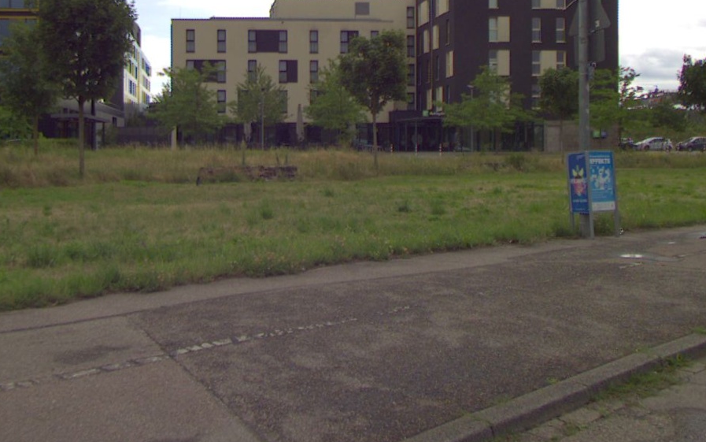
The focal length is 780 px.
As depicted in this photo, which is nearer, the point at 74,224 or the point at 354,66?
the point at 74,224

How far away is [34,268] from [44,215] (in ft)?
19.5

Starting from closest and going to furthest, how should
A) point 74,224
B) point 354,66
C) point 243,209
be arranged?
1. point 74,224
2. point 243,209
3. point 354,66

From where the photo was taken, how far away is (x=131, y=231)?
36.0 feet

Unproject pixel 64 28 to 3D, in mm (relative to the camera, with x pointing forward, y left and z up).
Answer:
(20842, 8131, 5169)

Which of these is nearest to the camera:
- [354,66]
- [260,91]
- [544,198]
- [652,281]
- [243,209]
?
[652,281]

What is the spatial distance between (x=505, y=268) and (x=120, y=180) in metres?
15.9

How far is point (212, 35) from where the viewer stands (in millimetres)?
77299

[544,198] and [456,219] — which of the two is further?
[544,198]

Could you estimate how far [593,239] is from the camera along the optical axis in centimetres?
1146

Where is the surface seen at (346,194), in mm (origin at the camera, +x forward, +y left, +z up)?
(19230, 198, 643)

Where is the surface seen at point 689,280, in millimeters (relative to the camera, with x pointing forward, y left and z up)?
(8551, -3350, -550)

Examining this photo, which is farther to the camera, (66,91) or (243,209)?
(66,91)

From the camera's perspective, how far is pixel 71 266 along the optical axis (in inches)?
319

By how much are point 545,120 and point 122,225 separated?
191 ft

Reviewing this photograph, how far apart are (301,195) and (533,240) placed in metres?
8.24

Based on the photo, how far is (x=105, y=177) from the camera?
74.3 ft

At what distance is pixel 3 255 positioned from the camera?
8.57 m

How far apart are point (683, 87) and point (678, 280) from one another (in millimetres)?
40238

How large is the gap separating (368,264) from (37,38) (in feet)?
54.5

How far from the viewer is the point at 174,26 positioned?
76.5m

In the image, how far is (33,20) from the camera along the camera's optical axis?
20.8m

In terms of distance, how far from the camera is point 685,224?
547 inches
